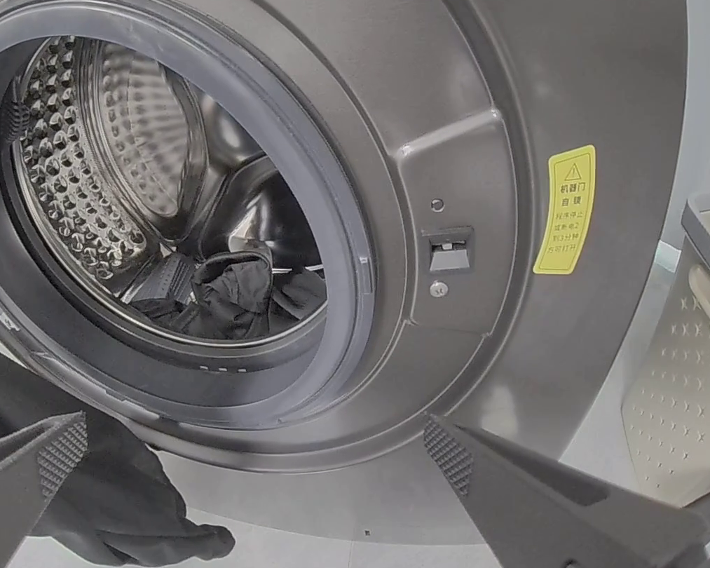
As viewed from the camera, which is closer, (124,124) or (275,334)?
(275,334)

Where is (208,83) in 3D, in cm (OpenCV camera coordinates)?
(-5.1, -7.4, 11.3)

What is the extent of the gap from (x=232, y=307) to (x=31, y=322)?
8.53 inches

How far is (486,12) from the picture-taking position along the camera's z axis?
0.096 m

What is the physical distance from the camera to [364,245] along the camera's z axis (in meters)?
0.155

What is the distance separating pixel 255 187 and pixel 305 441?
32.4 centimetres

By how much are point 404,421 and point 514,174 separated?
0.179 meters

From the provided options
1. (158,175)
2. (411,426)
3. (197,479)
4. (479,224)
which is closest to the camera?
(479,224)

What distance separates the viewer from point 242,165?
435 mm

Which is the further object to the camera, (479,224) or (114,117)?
(114,117)

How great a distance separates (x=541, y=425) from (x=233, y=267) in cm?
32.8

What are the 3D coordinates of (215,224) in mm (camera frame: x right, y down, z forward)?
(-202, -87, 503)

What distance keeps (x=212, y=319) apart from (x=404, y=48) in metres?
0.373

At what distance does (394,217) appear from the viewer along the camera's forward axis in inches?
5.98

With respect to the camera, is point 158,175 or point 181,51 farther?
point 158,175

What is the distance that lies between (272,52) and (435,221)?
9.1 cm

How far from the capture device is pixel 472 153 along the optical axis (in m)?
0.129

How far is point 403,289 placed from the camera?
17.6 cm

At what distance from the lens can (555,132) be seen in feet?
0.389

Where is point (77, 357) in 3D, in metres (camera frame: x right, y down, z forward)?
(-0.244, 0.076, 0.266)

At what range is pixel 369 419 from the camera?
0.257 metres

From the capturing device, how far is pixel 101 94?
0.371m

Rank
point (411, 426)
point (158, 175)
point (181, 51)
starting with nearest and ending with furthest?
point (181, 51) → point (411, 426) → point (158, 175)
